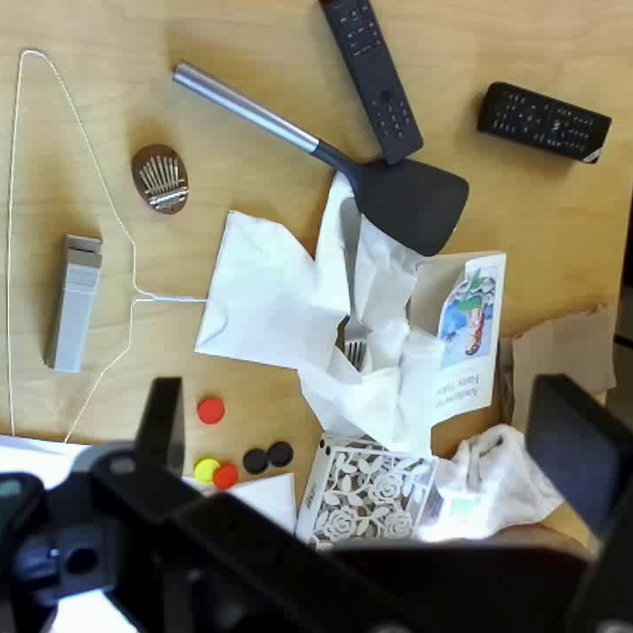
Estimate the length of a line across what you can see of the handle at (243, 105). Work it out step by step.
Physical size ≈ 15.9 cm
Edge pixels: (175, 69), (317, 145)
Apparent size = √((317 - 175)² + (145 - 69)²) = 161 px
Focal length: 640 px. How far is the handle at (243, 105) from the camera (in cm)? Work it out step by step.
Distance from the camera = focal length × physical size / apparent size = 640 × 15.9 / 161 = 63.2 cm
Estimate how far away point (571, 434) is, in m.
0.141
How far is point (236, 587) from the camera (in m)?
0.082
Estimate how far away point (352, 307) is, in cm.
74.1
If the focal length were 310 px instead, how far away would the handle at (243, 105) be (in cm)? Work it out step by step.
Distance from the camera = focal length × physical size / apparent size = 310 × 15.9 / 161 = 30.6 cm
